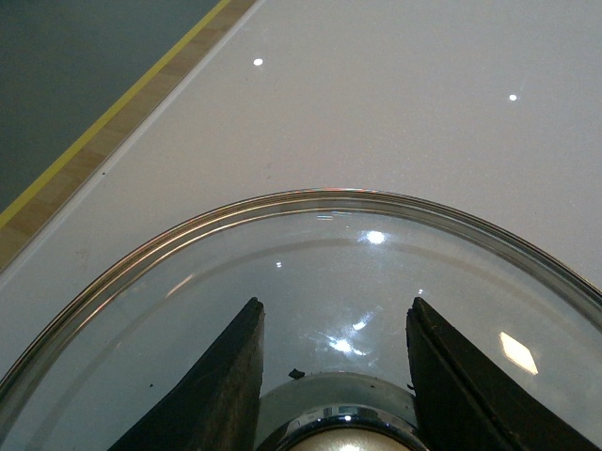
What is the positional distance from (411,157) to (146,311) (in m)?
0.154

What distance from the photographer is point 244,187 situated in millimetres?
206

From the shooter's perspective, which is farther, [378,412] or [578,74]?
[578,74]

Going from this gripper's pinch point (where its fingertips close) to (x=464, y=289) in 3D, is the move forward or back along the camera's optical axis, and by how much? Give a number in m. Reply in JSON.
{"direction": "forward", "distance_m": 0.055}

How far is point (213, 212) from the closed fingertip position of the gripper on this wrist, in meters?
0.081

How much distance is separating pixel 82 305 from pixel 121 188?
0.316 feet

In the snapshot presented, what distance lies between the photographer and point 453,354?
7.5 cm

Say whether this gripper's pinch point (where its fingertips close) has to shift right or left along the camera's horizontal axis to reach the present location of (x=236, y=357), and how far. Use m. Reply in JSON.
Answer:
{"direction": "left", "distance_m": 0.021}

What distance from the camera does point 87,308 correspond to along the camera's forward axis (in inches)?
5.54

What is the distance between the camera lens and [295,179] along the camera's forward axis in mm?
205

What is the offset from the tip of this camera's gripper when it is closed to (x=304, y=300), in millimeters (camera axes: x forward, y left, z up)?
(66, 7, -9)

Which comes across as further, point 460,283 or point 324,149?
point 324,149

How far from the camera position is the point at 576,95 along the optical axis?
0.219m

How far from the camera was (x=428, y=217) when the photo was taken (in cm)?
17.1

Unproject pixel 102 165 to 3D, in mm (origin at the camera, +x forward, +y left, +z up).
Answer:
(229, 122, 40)

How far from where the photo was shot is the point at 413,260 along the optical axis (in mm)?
168

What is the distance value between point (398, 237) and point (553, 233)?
6.7 cm

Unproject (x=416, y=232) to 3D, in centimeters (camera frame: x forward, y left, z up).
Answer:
(17.2, -5.3, -0.1)

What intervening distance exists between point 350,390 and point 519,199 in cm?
14.2

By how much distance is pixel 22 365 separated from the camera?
0.127 m

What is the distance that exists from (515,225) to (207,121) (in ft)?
0.616

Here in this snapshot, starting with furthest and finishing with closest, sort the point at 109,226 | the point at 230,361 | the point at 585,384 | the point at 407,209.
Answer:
1. the point at 109,226
2. the point at 407,209
3. the point at 585,384
4. the point at 230,361

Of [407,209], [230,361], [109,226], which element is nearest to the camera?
[230,361]

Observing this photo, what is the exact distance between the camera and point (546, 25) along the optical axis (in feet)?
0.861

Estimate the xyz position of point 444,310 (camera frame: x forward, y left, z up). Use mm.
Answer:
(155, -60, -33)

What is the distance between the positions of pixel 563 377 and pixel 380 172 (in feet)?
0.391
